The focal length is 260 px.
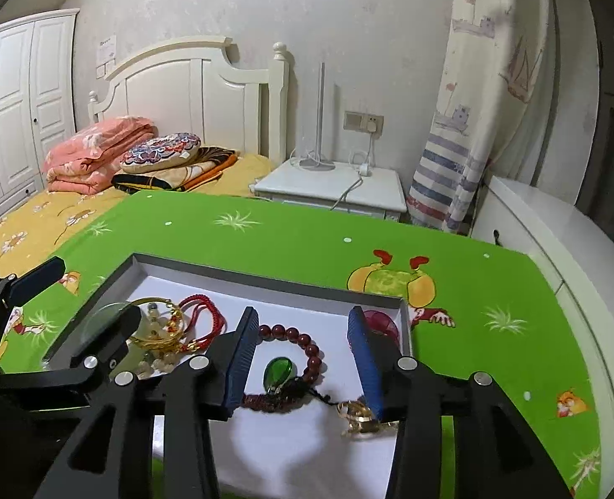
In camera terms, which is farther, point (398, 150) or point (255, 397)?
point (398, 150)

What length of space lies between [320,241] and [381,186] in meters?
0.67

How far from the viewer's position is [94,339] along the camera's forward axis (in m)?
0.09

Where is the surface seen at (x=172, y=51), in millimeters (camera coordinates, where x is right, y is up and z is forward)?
(-692, 1028, 907)

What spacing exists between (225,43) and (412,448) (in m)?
1.36

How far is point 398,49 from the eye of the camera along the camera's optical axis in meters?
0.78

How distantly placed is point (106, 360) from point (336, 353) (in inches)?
6.46

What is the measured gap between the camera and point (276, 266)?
0.947ft

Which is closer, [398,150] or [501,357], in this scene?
[501,357]

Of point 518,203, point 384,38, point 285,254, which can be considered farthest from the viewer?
point 384,38

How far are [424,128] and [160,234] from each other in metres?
1.07

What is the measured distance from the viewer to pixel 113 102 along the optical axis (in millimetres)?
1129

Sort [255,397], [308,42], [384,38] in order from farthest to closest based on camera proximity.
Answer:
[308,42] → [384,38] → [255,397]

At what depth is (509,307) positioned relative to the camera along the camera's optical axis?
0.24 meters

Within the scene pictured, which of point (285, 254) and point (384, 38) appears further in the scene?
point (384, 38)

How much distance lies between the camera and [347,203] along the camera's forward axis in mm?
800

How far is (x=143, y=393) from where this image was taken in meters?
0.06

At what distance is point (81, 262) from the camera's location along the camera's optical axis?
264 millimetres

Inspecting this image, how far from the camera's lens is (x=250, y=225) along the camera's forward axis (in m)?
0.36

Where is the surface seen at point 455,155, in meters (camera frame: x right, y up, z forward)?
(0.472, 0.297, 0.682)

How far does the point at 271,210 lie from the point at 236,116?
0.94m

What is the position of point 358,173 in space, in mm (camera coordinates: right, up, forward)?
(205, 302, 987)

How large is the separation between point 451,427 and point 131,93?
1853 millimetres
